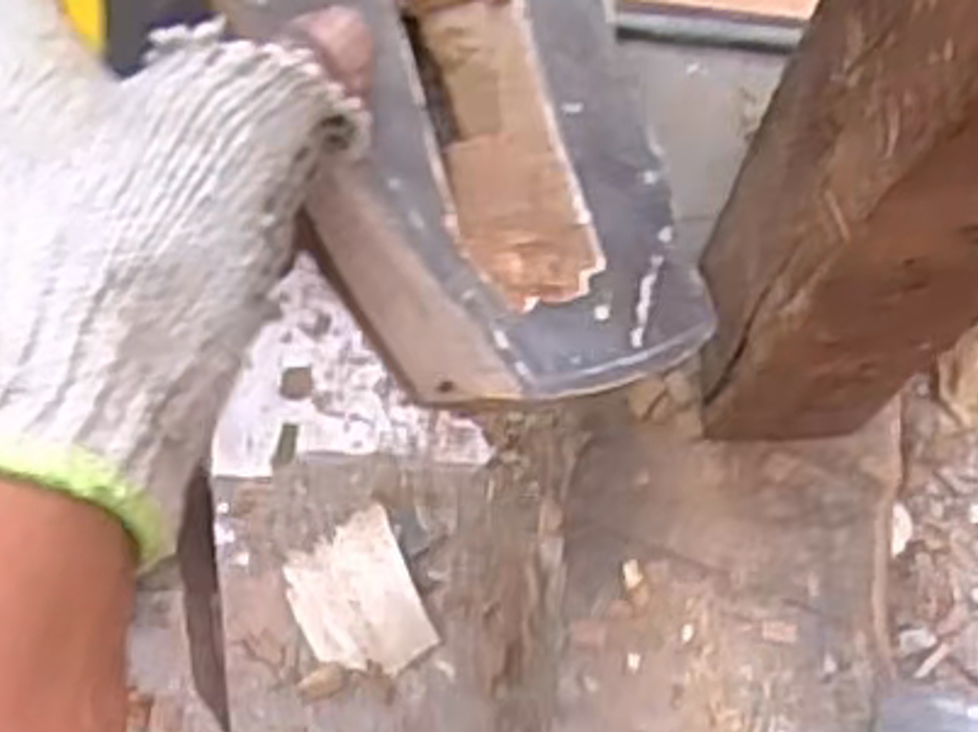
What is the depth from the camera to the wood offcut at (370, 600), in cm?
56.9
